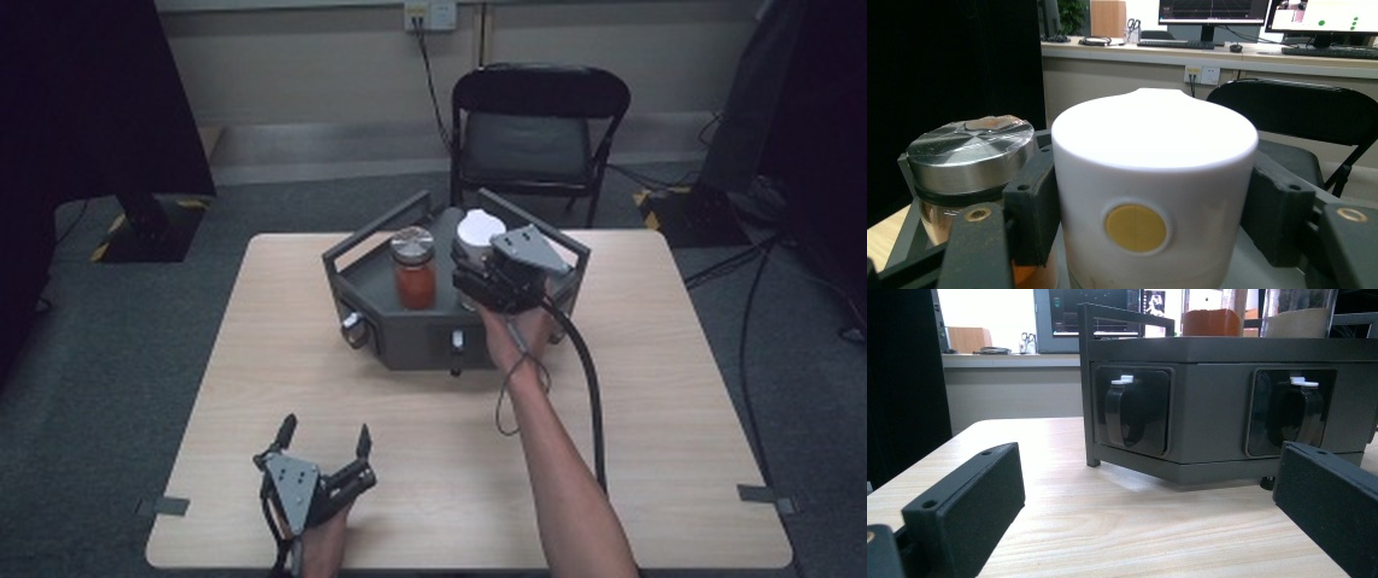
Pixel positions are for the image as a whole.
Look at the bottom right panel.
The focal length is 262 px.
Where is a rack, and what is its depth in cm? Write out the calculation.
Pixel: (1217, 402)
Opposite edges: (1213, 480), (1232, 337)
Size in pixels = √((1232 - 1213)² + (480 - 337)²) = 144 px
Physical size ≈ 11.8 cm
Depth = focal length × physical size / size in pixels = 262 × 11.8 / 144 = 21.5 cm
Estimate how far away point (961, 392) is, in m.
1.49
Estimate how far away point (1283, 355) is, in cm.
21.2
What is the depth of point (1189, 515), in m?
0.20
